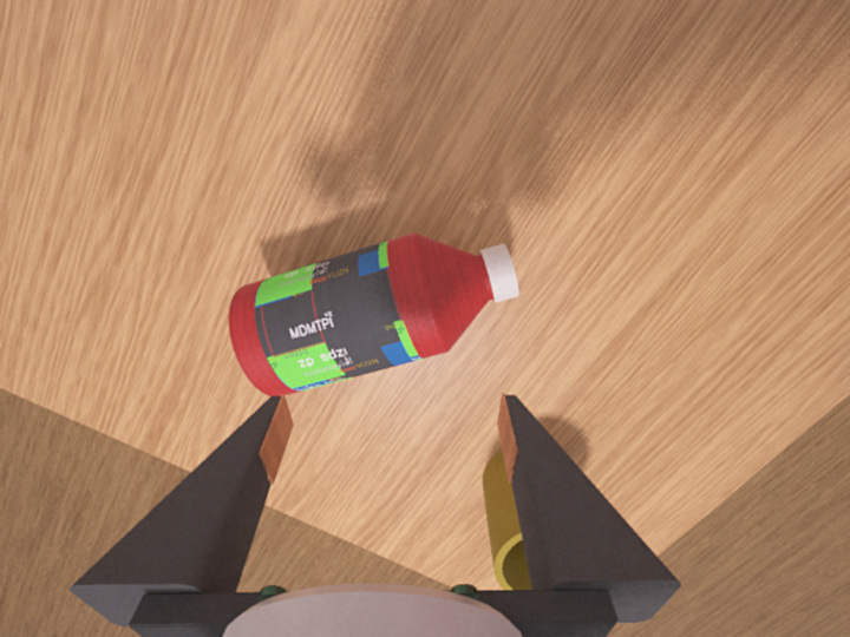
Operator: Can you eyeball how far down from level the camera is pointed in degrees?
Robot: 69
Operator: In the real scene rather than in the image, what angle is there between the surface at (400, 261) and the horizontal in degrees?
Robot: 50
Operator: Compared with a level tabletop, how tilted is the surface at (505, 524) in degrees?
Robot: 90
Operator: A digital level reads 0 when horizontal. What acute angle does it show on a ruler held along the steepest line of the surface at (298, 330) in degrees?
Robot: 17
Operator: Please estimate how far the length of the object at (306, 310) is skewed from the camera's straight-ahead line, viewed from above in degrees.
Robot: 70
